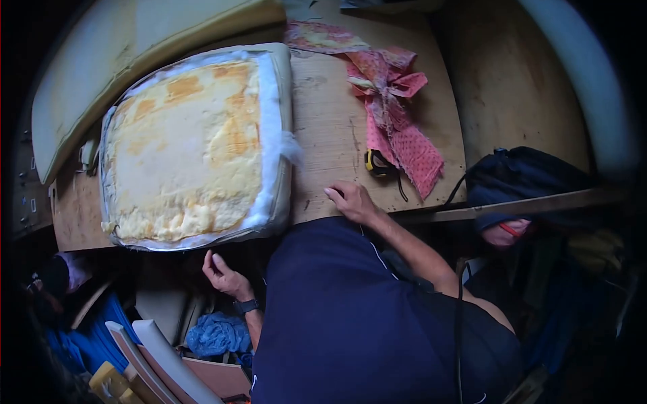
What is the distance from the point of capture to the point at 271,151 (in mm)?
411

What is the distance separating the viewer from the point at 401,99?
1.603 ft

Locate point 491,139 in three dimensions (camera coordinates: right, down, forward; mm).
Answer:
(597, -272, 555)

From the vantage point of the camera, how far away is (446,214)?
0.619 m

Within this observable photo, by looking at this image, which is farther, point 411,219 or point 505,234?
point 411,219

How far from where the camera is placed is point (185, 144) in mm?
373

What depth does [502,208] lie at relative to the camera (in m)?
0.396

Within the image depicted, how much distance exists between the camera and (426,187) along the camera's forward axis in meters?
0.586

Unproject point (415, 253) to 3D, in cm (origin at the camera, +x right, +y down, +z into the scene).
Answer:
(18.4, 8.8, 41.3)

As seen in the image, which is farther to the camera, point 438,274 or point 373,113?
point 373,113

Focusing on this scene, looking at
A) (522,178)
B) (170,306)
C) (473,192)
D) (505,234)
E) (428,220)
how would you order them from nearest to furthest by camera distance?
(522,178)
(505,234)
(473,192)
(428,220)
(170,306)

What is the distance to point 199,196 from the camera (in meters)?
0.397

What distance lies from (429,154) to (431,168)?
4.2cm

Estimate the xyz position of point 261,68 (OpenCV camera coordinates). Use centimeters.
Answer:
(-16.6, -34.9, 38.7)

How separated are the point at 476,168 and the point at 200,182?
742 mm

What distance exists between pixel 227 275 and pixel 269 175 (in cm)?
24.0

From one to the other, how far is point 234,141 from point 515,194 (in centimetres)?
69.3

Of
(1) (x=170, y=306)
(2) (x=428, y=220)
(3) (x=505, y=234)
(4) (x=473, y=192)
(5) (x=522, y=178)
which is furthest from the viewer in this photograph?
(1) (x=170, y=306)

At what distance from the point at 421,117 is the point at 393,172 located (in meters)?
0.249

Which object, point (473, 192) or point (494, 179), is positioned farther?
point (473, 192)

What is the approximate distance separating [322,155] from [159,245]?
51.2 centimetres

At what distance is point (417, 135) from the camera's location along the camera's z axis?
1.807 feet

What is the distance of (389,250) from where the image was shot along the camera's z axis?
1.335ft
